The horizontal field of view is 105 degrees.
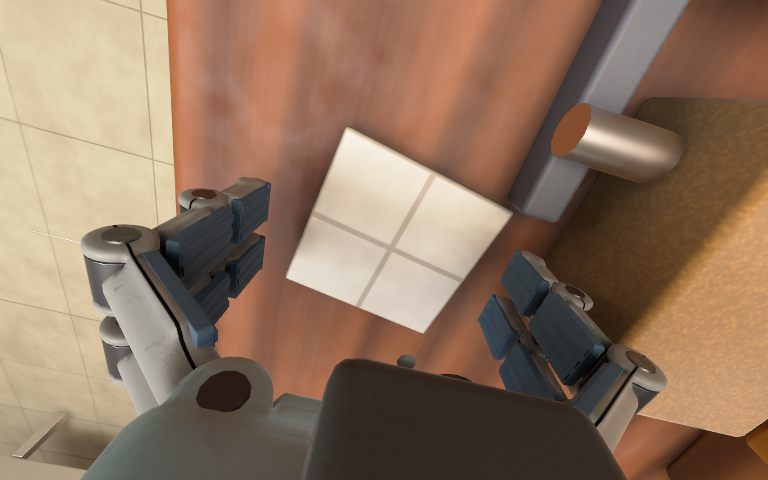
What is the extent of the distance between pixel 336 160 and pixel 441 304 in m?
0.109

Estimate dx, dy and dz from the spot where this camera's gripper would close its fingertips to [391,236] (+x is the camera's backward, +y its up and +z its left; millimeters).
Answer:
(-18, 11, -4)

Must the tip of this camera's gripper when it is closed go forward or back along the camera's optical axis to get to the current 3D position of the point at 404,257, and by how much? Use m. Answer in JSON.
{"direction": "forward", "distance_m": 0.024}

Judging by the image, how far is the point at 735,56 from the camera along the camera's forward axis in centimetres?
13.1

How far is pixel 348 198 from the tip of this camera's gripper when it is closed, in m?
0.038

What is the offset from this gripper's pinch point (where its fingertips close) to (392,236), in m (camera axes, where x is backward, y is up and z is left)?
(-0.018, 0.011, -0.004)

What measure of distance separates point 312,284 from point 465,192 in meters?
0.107

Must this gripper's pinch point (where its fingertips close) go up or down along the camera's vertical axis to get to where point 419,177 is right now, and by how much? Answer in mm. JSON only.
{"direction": "up", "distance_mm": 42}

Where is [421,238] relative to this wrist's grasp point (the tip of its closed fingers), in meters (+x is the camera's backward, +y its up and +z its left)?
(-0.018, 0.010, -0.021)

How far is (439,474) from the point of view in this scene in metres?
0.024

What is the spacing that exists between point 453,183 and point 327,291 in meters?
0.101

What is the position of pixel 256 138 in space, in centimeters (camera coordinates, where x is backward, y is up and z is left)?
(-15.4, 5.3, 6.7)

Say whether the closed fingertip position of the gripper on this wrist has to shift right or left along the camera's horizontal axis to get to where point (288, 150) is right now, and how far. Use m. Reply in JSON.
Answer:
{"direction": "left", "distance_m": 0.051}

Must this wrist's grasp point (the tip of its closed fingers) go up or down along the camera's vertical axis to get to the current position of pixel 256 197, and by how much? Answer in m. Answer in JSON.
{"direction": "up", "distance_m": 0.027}

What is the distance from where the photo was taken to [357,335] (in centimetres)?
21.3

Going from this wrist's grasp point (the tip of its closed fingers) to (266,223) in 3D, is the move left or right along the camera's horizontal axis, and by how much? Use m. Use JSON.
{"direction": "left", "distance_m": 0.071}

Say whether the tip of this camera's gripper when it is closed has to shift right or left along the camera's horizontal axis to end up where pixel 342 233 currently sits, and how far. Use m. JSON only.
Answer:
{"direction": "left", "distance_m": 0.024}

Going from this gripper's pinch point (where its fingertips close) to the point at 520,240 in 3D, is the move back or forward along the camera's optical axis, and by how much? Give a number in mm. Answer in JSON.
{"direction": "forward", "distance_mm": 25}

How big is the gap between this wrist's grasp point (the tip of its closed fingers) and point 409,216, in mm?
29

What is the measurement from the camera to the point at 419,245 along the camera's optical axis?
6.67 inches
